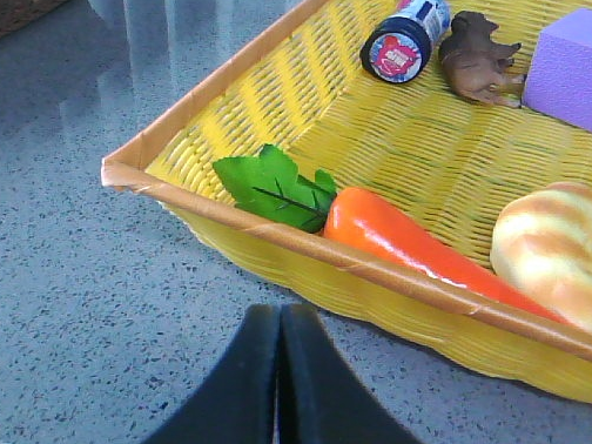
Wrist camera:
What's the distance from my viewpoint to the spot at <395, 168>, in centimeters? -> Relative to the camera, the spot at <395, 168> sits at a depth of 38.8 centimeters.
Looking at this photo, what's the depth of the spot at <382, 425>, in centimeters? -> The range from the camera to the spot at <382, 425> is 7.1 centimeters.
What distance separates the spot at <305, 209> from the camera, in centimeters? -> The camera sees the spot at <305, 209> at a depth of 30.6 centimeters.
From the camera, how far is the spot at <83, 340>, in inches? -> The spot at <83, 340> lies at roughly 11.4 inches from the camera.
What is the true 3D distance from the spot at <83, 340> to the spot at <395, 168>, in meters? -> The distance from the spot at <83, 340> to the spot at <395, 168> is 0.220 meters.
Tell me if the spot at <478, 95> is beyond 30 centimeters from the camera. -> Yes
